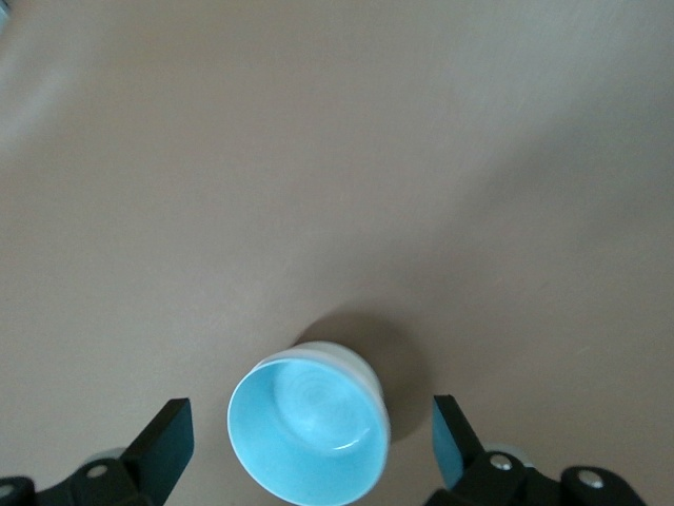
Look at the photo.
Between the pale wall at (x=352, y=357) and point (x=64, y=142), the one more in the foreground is the pale wall at (x=352, y=357).
